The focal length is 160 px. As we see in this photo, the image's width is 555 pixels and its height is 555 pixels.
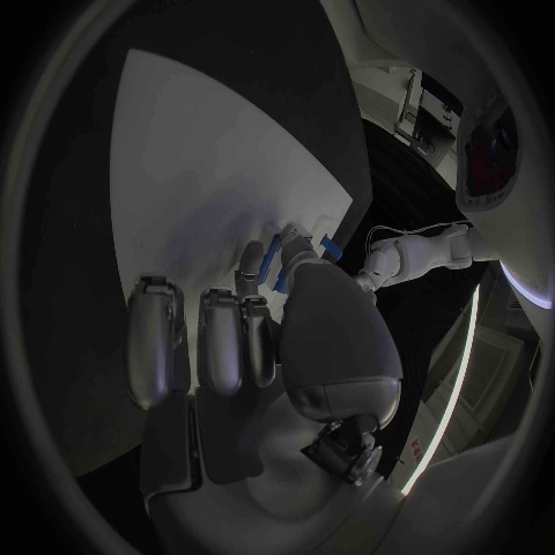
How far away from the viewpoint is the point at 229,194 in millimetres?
100

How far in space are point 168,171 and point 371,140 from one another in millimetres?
1537

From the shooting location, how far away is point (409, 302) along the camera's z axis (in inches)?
32.19

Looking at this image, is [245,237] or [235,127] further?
[245,237]

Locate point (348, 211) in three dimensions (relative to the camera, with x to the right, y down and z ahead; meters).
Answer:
(0.202, -0.140, 0.376)

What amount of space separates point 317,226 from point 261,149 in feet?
0.577

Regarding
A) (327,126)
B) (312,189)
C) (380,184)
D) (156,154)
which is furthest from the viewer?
(380,184)

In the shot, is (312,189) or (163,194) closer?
(163,194)

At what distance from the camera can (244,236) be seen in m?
0.137

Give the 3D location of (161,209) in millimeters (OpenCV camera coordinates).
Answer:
(-61, -29, 69)

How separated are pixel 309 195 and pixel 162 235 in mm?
164

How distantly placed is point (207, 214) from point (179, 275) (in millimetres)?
42

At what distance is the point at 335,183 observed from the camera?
0.222 meters

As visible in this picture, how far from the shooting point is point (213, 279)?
5.30 inches

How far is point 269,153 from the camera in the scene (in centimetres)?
10.4

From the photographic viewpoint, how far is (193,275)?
115 millimetres

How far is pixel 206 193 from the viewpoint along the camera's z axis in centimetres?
8.7

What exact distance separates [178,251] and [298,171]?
12.3cm

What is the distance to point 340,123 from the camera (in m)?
0.142

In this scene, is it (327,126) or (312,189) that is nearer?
(327,126)

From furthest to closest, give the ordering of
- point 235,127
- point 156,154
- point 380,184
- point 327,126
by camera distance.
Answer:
point 380,184
point 327,126
point 235,127
point 156,154

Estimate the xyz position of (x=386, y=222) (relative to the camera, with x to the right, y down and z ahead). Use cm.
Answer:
(92.4, -35.0, 104.3)
